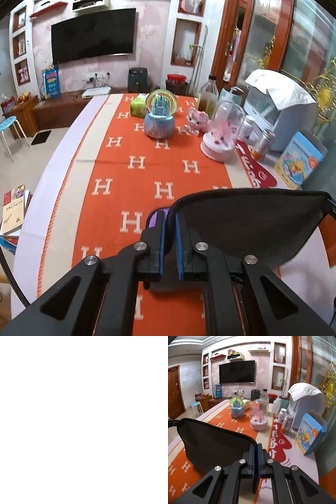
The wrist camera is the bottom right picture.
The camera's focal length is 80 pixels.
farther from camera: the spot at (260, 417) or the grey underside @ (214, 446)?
Between the spot at (260, 417) and the grey underside @ (214, 446), the greater distance from the camera belongs to the spot at (260, 417).
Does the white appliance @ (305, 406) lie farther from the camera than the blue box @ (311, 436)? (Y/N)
Y
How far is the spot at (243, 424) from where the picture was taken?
The distance between the camera and the spot at (243, 424) comes out to 513 mm.
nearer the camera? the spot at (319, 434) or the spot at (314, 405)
When the spot at (319, 434) and the spot at (314, 405) are compared by distance to the camera, the closer is the spot at (319, 434).
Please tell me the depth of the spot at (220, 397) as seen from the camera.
The range from the camera to the spot at (220, 397) is 2387 mm.
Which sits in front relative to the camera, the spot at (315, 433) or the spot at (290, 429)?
Between the spot at (315, 433) and the spot at (290, 429), the one that comes first in depth is the spot at (315, 433).
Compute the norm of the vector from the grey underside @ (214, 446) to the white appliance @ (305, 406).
distance from the grey underside @ (214, 446) to the white appliance @ (305, 406) is roughly 455 mm
